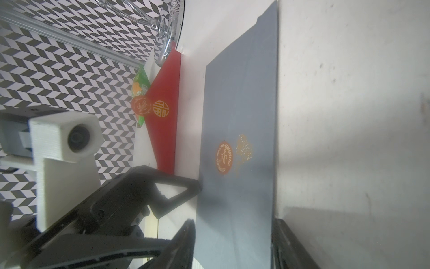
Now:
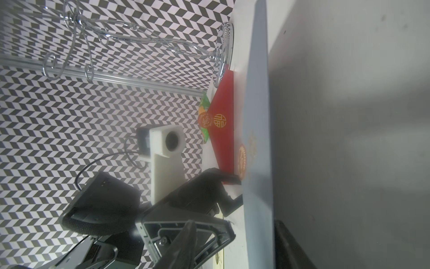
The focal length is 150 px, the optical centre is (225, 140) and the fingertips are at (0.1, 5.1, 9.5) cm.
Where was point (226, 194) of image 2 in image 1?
[159, 194]
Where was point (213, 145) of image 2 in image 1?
[151, 137]
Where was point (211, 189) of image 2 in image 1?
[141, 191]
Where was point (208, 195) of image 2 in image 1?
[136, 198]
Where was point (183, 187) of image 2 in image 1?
[100, 197]
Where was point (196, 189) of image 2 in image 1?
[121, 195]
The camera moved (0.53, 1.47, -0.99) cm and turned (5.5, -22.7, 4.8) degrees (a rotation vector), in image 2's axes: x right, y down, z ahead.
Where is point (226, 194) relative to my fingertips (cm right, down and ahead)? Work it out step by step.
Match in image 1: (159, 194)
Lens distortion: small
With the camera's turn undone = (159, 194) rotated by (-5.5, 22.7, -4.8) degrees = (226, 209)
Shift in y = 209 - 194 = 15 px
Pixels from centre = 209 - 140 = 69 px
Depth = (focal length * move down - pixels from centre * move ahead) / shift = (150 * 1.47 - 69 * (-0.99)) / 15 = (220.5 - (-68.31)) / 15 = 288.81 / 15 = 19.3 cm
Right of the camera: about 0.1 cm
Down from the camera: about 6.5 cm
From the fingertips = (right, down, depth) - fingertips = (0.1, 6.5, 19.3) - (0.1, 5.1, 9.5) = (0.0, 1.4, 9.8) cm
Is that point where the fingertips would close? no
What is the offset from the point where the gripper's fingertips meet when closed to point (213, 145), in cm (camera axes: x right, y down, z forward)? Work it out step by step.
Match in image 1: (151, 137)
Lens distortion: small
With the camera's turn undone = (151, 137) rotated by (-5.5, 22.7, -4.8) degrees = (216, 154)
Shift in y = 154 - 145 = 9 px, too small to triangulate
Estimated depth: about 26.5 cm
Right of the camera = (x - centre x) * depth / focal length = (213 - 225) * 26.5 / 150 = -2.1 cm
Down from the camera = (y - centre y) * depth / focal length = (145 - 140) * 26.5 / 150 = 0.9 cm
From the fingertips = (right, down, depth) - fingertips = (-2.1, 0.9, 26.5) - (0.1, 5.1, 9.5) = (-2.2, -4.2, 17.0) cm
Is that point where the fingertips would close? no
